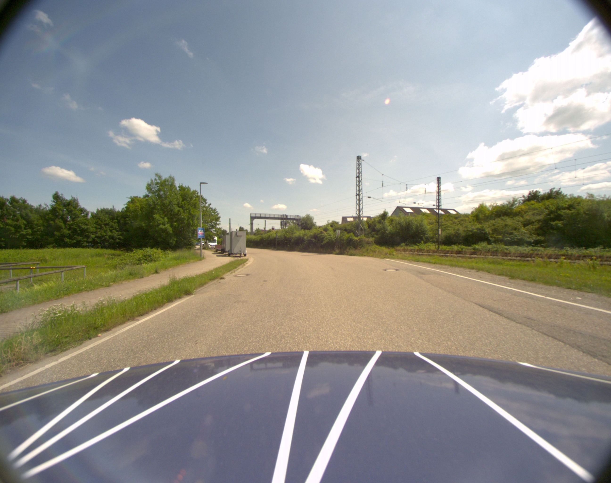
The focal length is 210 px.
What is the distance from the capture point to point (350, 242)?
2151 cm

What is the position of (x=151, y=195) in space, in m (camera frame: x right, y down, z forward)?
(-19.20, -5.96, 26.52)

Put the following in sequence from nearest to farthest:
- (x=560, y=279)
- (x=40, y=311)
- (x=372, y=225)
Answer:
(x=40, y=311) → (x=560, y=279) → (x=372, y=225)

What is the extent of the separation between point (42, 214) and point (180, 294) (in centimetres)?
5897

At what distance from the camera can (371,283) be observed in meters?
8.01

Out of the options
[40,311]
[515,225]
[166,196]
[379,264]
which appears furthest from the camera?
[515,225]

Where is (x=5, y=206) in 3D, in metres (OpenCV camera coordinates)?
(-49.60, -6.21, 35.34)

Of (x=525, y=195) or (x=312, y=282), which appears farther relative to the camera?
(x=525, y=195)

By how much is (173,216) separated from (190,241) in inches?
174

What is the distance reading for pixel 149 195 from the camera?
25.9m

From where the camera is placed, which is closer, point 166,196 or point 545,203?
point 166,196

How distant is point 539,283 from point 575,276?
11.0 feet

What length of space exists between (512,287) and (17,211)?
62953 mm

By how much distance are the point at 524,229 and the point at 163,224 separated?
4431 centimetres

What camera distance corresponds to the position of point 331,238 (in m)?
23.7

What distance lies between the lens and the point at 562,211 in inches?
916

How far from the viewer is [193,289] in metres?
7.16

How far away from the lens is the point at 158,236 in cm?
2494

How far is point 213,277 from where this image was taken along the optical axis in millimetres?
9335

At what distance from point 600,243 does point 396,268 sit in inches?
1065

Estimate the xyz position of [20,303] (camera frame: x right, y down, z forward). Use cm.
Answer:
(-854, 176, 640)

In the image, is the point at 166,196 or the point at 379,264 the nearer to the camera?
the point at 379,264

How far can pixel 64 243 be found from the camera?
35.8 meters
